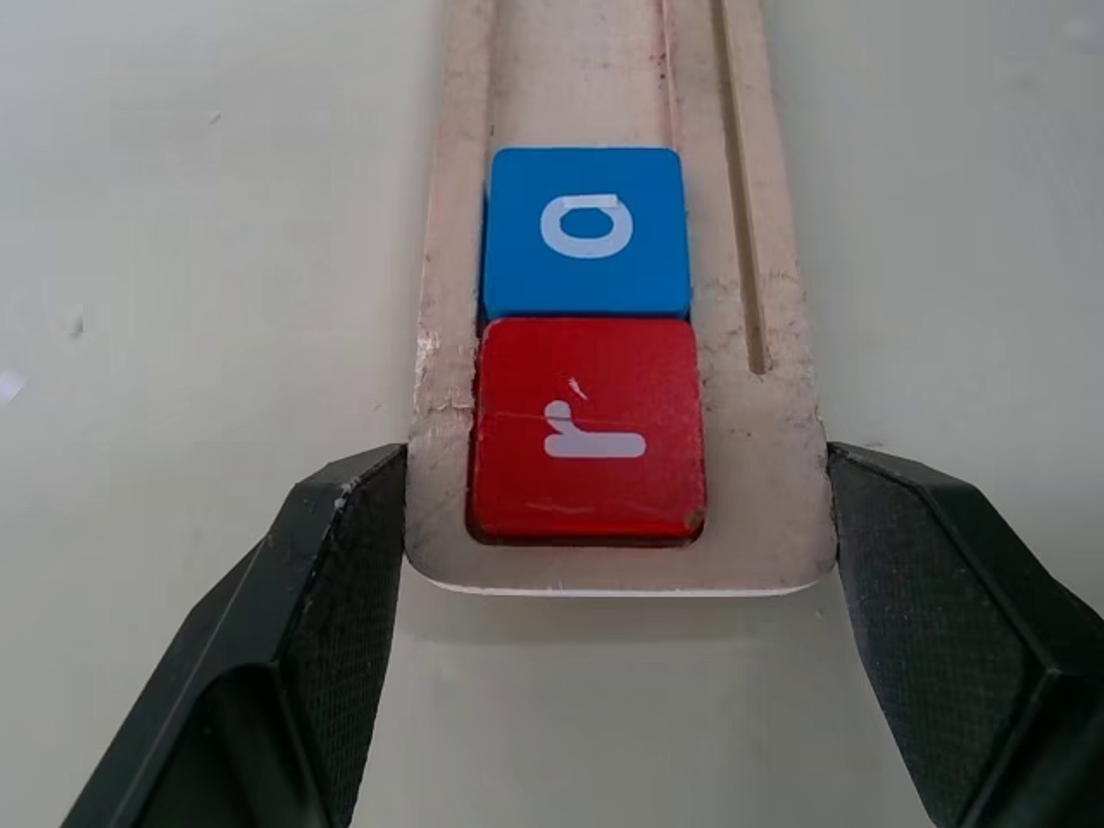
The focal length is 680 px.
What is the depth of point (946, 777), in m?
0.069
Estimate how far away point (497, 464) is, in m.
0.090
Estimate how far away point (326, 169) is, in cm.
12.6
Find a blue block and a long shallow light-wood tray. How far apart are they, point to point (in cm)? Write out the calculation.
Blue block: at (583, 223), depth ≈ 10.3 cm
Long shallow light-wood tray: at (542, 73), depth ≈ 12.2 cm
Difference across the image ≈ 3.4 cm
Depth difference = 12.2 − 10.3 = 1.9 cm
Distance = √(difference across the image² + depth difference²) = √(3.4² + 1.9²) = 3.9 cm
